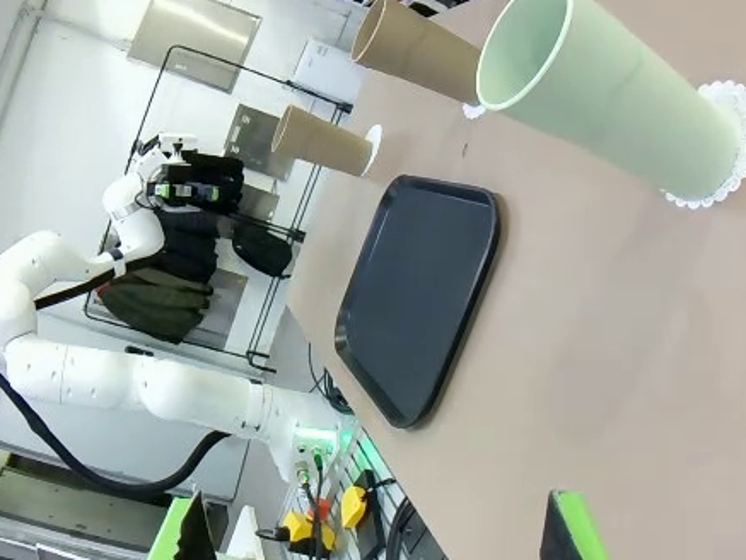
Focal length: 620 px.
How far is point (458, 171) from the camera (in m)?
0.699
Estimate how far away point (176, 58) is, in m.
3.900
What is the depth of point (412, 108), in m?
0.900
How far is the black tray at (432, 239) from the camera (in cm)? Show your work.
Actual size: about 26.3 cm
Opposite edges: (372, 398), (454, 185)
Apparent size = sqrt((454 - 372)^2 + (398 - 185)^2) = 228 px
Depth = focal length * actual size / apparent size = 620 * 26.3 / 228 = 71.5 cm
